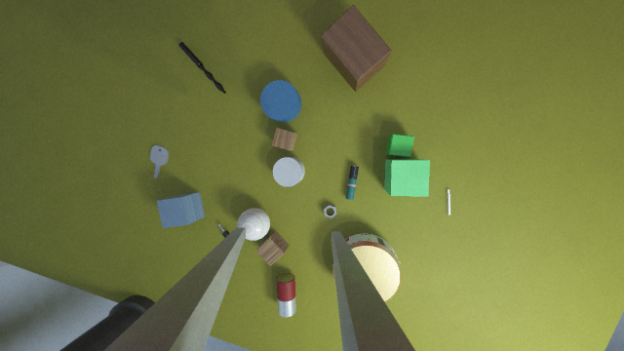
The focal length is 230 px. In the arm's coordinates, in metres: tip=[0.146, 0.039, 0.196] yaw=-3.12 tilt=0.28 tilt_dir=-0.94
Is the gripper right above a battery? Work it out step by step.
Battery: pixel (352, 182)
Spot straight below the gripper: (316, 192)
Gap right in the image ≈ 0.047 m
Gap up in the image ≈ 0.019 m
Image right, in the arm's axes = (cos(yaw), sin(yaw)) = (cos(-3.12), sin(-3.12)) = (-1.000, -0.022)
Image up, in the arm's axes = (-sin(yaw), cos(yaw)) = (0.022, -1.000)
Move = gap right * image right + gap up * image up = 0.047 * (-1.000, -0.022) + 0.019 * (0.022, -1.000) = (-0.047, -0.020) m
New position = tip + move = (0.146, 0.039) + (-0.047, -0.020) = (0.099, 0.019) m
Distance to move = sqrt((-0.047)^2 + (-0.020)^2) = 0.051 m
Lined up (within 0.02 m)? 0.051 >= 0.02, so no
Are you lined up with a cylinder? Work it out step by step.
Cylinder: pixel (289, 171)
Spot straight below the gripper: (316, 192)
Gap right in the image ≈ -0.033 m
Gap up in the image ≈ 0.030 m
Image right, in the arm's axes = (cos(yaw), sin(yaw)) = (cos(-3.12), sin(-3.12)) = (-1.000, -0.022)
Image up, in the arm's axes = (-sin(yaw), cos(yaw)) = (0.022, -1.000)
Move = gap right * image right + gap up * image up = -0.033 * (-1.000, -0.022) + 0.030 * (0.022, -1.000) = (0.034, -0.029) m
New position = tip + move = (0.146, 0.039) + (0.034, -0.029) = (0.180, 0.010) m
Distance to move = sqrt(0.034^2 + (-0.029)^2) = 0.045 m
Lined up (within 0.02 m)? 0.045 >= 0.02, so no
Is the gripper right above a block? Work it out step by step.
Block: pixel (284, 138)
Spot straight below the gripper: (316, 192)
Gap right in the image ≈ -0.042 m
Gap up in the image ≈ 0.070 m
Image right, in the arm's axes = (cos(yaw), sin(yaw)) = (cos(-3.12), sin(-3.12)) = (-1.000, -0.022)
Image up, in the arm's axes = (-sin(yaw), cos(yaw)) = (0.022, -1.000)
Move = gap right * image right + gap up * image up = -0.042 * (-1.000, -0.022) + 0.070 * (0.022, -1.000) = (0.044, -0.069) m
New position = tip + move = (0.146, 0.039) + (0.044, -0.069) = (0.190, -0.030) m
Distance to move = sqrt(0.044^2 + (-0.069)^2) = 0.082 m
Lined up (within 0.02 m)? 0.082 >= 0.02, so no
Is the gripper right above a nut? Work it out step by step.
Nut: pixel (329, 214)
Spot straight below the gripper: (316, 192)
Gap right in the image ≈ 0.019 m
Gap up in the image ≈ -0.027 m
Image right, in the arm's axes = (cos(yaw), sin(yaw)) = (cos(-3.12), sin(-3.12)) = (-1.000, -0.022)
Image up, in the arm's axes = (-sin(yaw), cos(yaw)) = (0.022, -1.000)
Move = gap right * image right + gap up * image up = 0.019 * (-1.000, -0.022) + (-0.027) * (0.022, -1.000) = (-0.020, 0.027) m
New position = tip + move = (0.146, 0.039) + (-0.020, 0.027) = (0.126, 0.066) m
Distance to move = sqrt((-0.020)^2 + 0.027^2) = 0.034 m
Lined up (within 0.02 m)? 0.034 >= 0.02, so no
